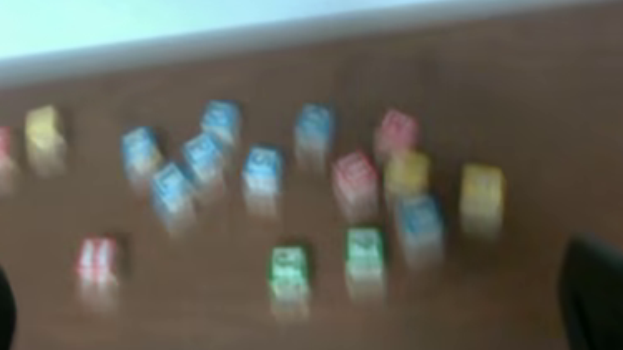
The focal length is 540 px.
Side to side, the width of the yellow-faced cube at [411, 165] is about 36 millimetres.
